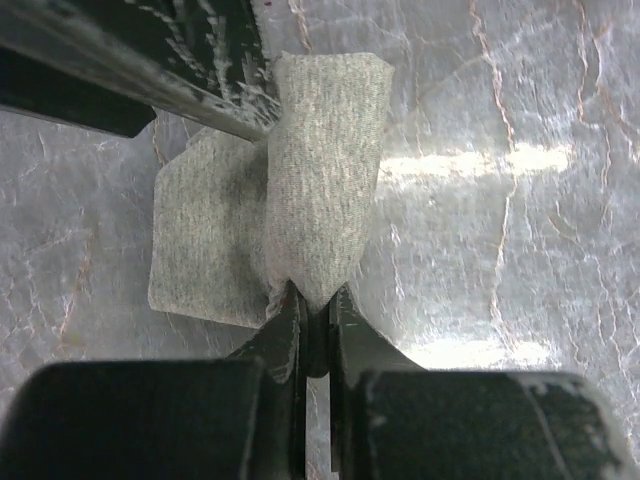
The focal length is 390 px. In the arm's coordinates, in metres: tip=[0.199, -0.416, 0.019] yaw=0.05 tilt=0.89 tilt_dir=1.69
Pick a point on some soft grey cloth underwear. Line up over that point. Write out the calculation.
Soft grey cloth underwear: pixel (325, 170)
Going straight down, the gripper lands at: (324, 288)
Error right in the picture: about 0.005 m
Error up in the picture: about 0.041 m
Picture right, in the arm's axes = (cos(yaw), sin(yaw)) = (cos(0.05), sin(0.05)) = (0.999, 0.050)
Picture up, in the arm's axes = (-sin(yaw), cos(yaw)) = (-0.050, 0.999)
Move = error right * picture right + error up * picture up = 0.005 * (0.999, 0.050) + 0.041 * (-0.050, 0.999) = (0.003, 0.041) m
New position = tip + move = (0.199, -0.416) + (0.003, 0.041) = (0.202, -0.375) m
Length of the move = sqrt(0.003^2 + 0.041^2) = 0.041 m
Lined up before the move (within 0.02 m)? 0.041 >= 0.02, so no
